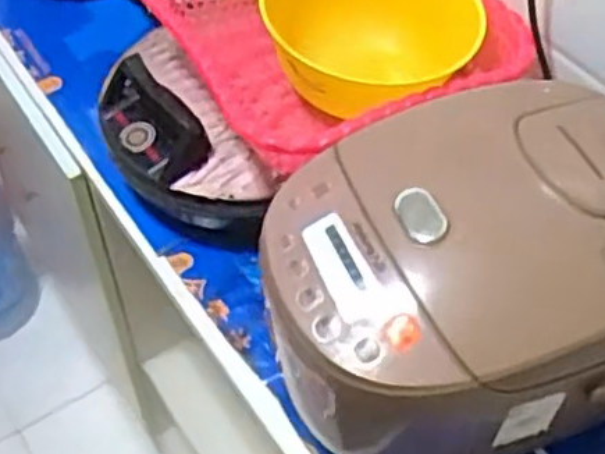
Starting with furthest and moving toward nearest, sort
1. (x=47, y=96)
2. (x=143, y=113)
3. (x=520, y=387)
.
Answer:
(x=47, y=96)
(x=143, y=113)
(x=520, y=387)

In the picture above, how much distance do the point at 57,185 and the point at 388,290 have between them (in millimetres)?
825

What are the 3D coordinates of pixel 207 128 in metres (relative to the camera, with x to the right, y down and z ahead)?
(-0.095, -0.099, 0.882)

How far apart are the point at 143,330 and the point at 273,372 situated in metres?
0.507

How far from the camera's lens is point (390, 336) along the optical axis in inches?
24.71

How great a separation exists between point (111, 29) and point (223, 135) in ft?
1.246

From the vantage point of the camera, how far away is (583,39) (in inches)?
34.56

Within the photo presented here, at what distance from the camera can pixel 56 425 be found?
156.7 cm

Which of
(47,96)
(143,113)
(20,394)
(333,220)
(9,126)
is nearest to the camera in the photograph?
(333,220)

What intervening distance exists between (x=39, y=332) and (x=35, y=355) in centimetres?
4.7

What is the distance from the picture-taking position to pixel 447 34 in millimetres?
910

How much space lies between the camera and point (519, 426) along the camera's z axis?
25.83 inches

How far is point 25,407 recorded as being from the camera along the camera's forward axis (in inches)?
62.90

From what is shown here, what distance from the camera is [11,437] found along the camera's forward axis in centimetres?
156.0

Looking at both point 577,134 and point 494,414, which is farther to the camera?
point 577,134

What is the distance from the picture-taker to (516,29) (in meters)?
0.867

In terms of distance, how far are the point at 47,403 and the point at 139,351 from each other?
0.401 metres

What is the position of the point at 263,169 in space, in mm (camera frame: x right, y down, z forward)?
(-38, -56, 855)

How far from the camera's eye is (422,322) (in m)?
0.630

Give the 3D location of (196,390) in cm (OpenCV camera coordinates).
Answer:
(-15.4, 23.8, 126.8)

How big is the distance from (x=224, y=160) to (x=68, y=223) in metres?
0.976

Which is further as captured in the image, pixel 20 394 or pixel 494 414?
pixel 20 394

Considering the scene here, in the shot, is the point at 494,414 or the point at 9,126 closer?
the point at 494,414
